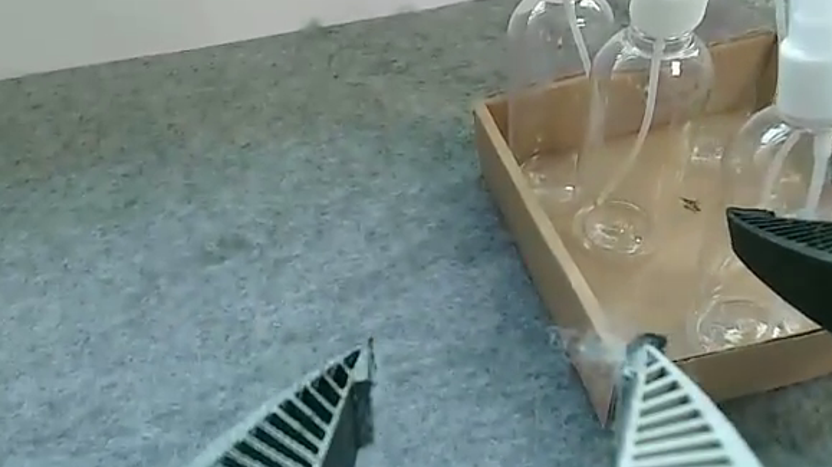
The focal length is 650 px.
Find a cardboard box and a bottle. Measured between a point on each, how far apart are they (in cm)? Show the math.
Cardboard box: pixel (733, 372), depth ~ 21.3 cm
Bottle: pixel (651, 78), depth ~ 22.0 cm
Difference across the image ~ 10.1 cm
Depth difference = 22.0 - 21.3 = 0.7 cm
Total distance = sqrt(difference across the image**2 + depth difference**2) = sqrt(10.1**2 + 0.7**2) = 10.1 cm
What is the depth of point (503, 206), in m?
0.291
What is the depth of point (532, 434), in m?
0.233
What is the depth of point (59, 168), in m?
0.378
